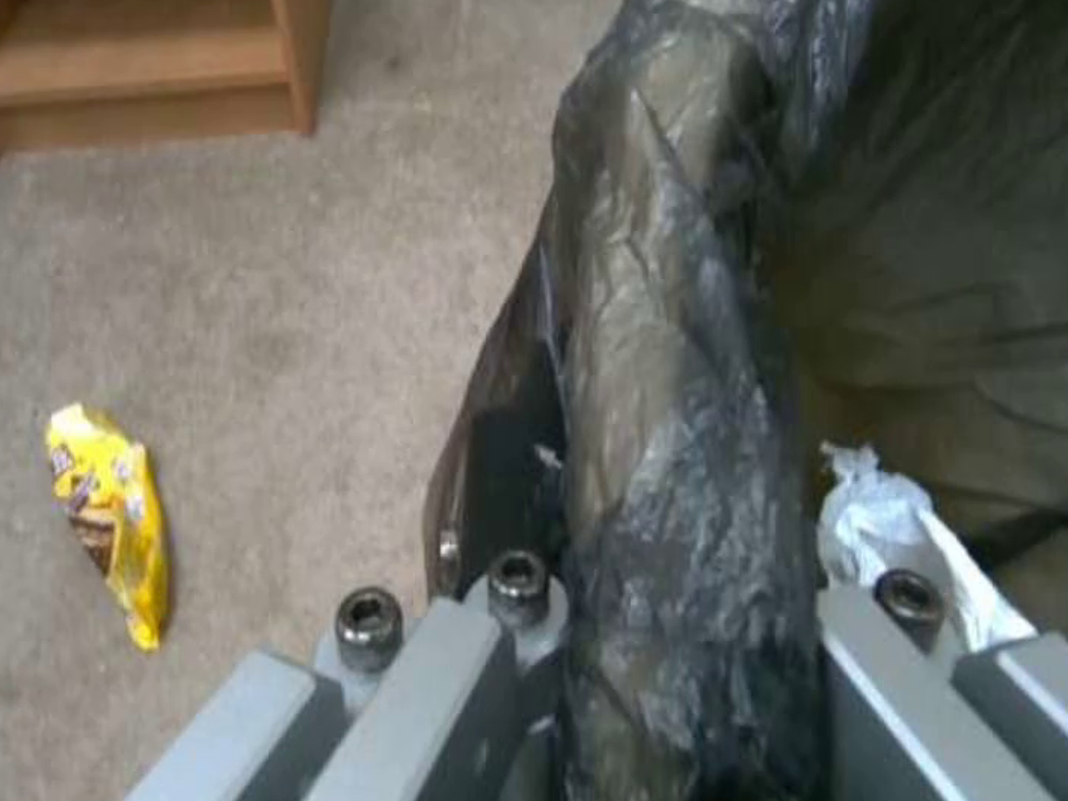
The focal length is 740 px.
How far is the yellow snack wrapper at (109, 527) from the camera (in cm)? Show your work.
Actual size ≈ 7.2 cm
Edges: (78, 536), (161, 515)
Apparent size = sqrt((161 - 78)^2 + (536 - 515)^2) = 86 px
Depth = focal length * actual size / apparent size = 740 * 7.2 / 86 = 62.0 cm
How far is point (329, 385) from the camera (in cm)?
68.7
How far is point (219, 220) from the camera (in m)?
0.810
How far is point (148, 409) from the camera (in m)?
0.681
